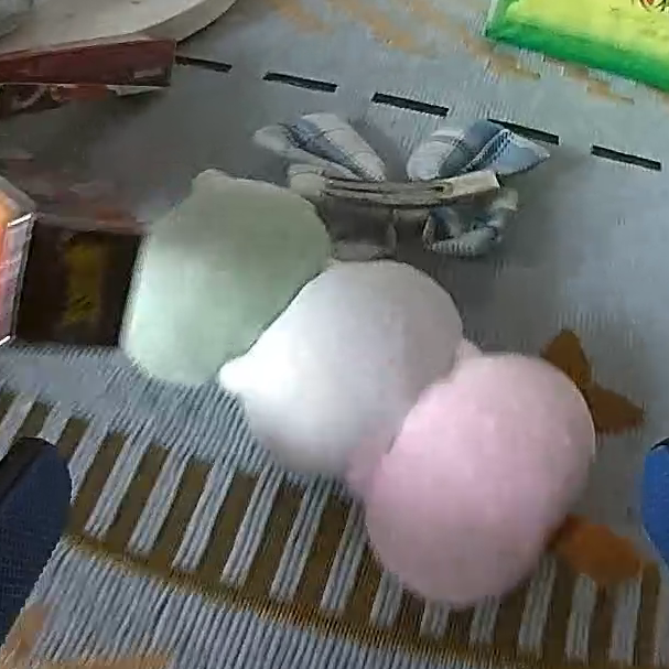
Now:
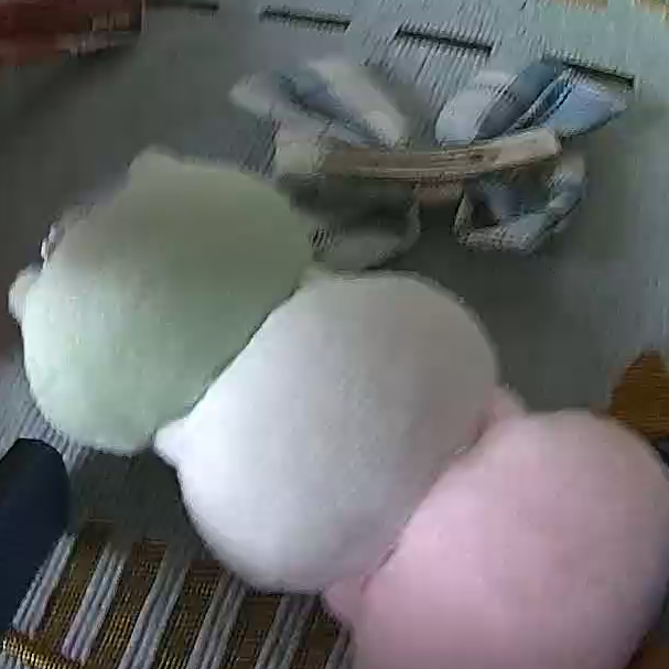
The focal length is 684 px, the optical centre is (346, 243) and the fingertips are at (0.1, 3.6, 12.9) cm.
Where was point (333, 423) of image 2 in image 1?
[356, 352]
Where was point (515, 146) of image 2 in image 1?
[466, 182]
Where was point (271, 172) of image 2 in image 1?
[294, 192]
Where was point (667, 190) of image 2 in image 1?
[581, 218]
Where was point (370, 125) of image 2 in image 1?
[358, 164]
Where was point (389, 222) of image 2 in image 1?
[374, 233]
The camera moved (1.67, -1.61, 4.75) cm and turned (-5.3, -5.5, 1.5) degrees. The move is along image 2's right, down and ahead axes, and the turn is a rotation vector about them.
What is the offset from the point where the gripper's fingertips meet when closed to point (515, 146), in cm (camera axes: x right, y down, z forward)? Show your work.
Same point in image 1: (466, 182)
Lens distortion: small
Corrected for the turn = (466, 182) rotated by (5.3, 5.5, -1.5) degrees = (535, 111)
Parallax in y = 111 − 146 = -35 px
Pixels from centre = 111 − 243 = -132 px
Depth = (focal length × move down − pixels from centre × move ahead) / parallax = (684 × (-1.61) − (-132) × 4.75) / (-35) = (-1101.24 − (-627)) / (-35) = -474.24 / (-35) = 13.5 cm
Right of the camera = (x − centre x) × depth / focal length = (515 − 346) × 13.5 / 684 = 3.3 cm
Down from the camera = (y − centre y) × depth / focal length = (146 − 243) × 13.5 / 684 = -1.9 cm
Offset = (right, down, depth) − fingertips = (3.3, -1.9, 13.5) − (0.1, 3.6, 12.9) = (3.2, -5.5, 0.6) cm
If I closed now, would that point be between the fingertips? no
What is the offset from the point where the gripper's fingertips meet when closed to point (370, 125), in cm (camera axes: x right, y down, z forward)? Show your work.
Same point in image 1: (358, 164)
Lens distortion: small
Corrected for the turn = (358, 164) rotated by (5.3, 5.5, -1.5) degrees = (422, 97)
Parallax in x = 422 − 370 = 52 px
Pixels from centre = 422 − 346 = 76 px
Depth = (focal length × move right − pixels from centre × move ahead) / parallax = (684 × 1.67 − 76 × 4.75) / 52 = (1142.28 − 361) / 52 = 781.28 / 52 = 15.0 cm
Right of the camera = (x − centre x) × depth / focal length = (370 − 346) × 15.0 / 684 = 0.5 cm
Down from the camera = (y − centre y) × depth / focal length = (125 − 243) × 15.0 / 684 = -2.6 cm
Offset = (right, down, depth) − fingertips = (0.5, -2.6, 15.0) − (0.1, 3.6, 12.9) = (0.4, -6.2, 2.1) cm
If I closed now, would that point be between the fingertips? no
